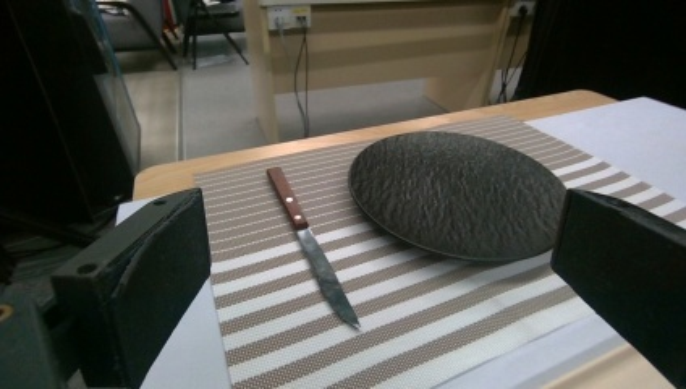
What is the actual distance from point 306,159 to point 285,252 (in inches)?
5.99

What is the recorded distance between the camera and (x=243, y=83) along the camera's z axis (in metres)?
2.521

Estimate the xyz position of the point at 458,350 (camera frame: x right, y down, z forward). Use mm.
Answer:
(75, 101, 226)

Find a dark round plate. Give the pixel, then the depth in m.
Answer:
(457,190), 0.354 m

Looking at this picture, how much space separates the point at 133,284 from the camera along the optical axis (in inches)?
2.40

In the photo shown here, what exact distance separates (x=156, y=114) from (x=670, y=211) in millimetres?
2328

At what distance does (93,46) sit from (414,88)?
200.6 centimetres

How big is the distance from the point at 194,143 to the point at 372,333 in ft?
5.884

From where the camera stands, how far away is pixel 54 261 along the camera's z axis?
1133mm

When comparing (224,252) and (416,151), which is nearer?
(224,252)

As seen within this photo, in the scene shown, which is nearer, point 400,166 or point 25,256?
point 400,166

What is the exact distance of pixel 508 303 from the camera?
0.837 ft

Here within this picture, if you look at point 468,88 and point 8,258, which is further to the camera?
point 468,88

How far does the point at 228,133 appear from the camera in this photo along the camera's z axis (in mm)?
1897

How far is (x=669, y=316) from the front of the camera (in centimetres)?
6.8

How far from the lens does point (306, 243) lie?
0.295 meters

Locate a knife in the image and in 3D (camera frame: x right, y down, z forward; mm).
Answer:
(313, 243), at (-25, 41, 295)

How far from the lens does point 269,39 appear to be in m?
1.382

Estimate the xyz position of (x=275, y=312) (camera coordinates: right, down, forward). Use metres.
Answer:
(-0.047, 0.082, 0.246)
